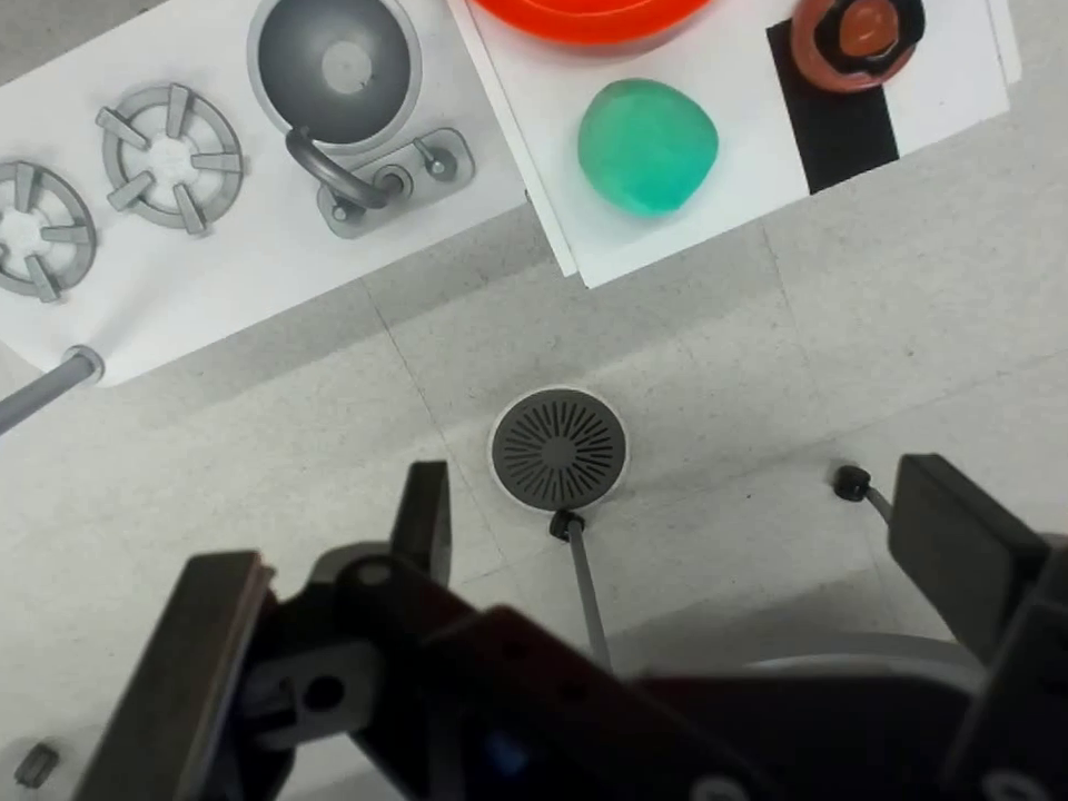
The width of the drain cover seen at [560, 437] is 9 inches.
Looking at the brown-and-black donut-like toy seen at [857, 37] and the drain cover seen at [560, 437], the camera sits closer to the brown-and-black donut-like toy.
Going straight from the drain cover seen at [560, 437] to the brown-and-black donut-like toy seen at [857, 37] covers 39 inches.
